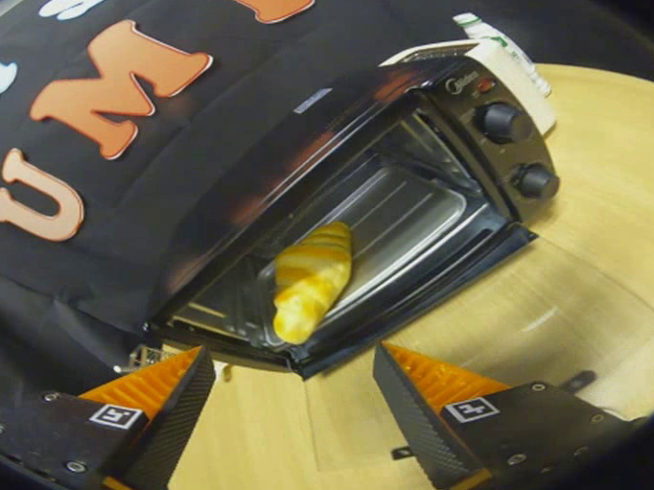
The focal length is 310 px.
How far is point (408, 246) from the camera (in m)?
0.246
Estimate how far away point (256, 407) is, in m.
0.376
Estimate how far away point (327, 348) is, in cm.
30.1
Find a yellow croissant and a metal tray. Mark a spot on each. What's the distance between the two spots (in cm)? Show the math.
Yellow croissant: at (314, 279), depth ≈ 27.0 cm
Metal tray: at (408, 222), depth ≈ 26.2 cm
Gap in the image plane ≈ 10.0 cm
Depth gap = 27.0 - 26.2 = 0.8 cm
Distance = √(gap in the image plane² + depth gap²) = √(10.0² + 0.8²) = 10.0 cm
